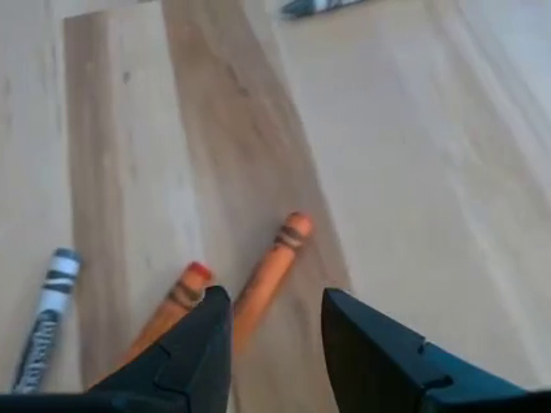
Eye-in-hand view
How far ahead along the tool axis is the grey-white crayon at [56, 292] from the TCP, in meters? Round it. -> 0.02 m
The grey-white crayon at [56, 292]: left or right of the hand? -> Left
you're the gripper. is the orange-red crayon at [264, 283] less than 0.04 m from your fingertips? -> Yes
